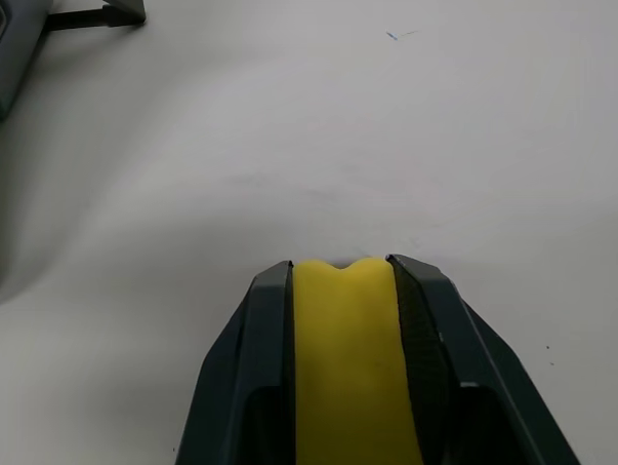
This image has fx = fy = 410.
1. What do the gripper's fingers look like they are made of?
They look like they are made of dark, hard plastic.
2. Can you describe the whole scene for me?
A dark two-fingered gripper reaches in from the bottom of the view over a plain, pale surface, with something yellow between its fingers. The surface has a few small marks and specks on it, and part of a dark grey object shows in the top left corner.
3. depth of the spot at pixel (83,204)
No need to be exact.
Approx. 12 cm.
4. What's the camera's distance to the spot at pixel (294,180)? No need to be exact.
Approx. 13 cm.
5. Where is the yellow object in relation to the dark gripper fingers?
The yellow object is between the two dark gripper fingers.
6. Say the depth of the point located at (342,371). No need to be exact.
Approx. 8 cm.
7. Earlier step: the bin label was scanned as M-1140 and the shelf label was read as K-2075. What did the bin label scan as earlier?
The bin label was scanned as M-1140.
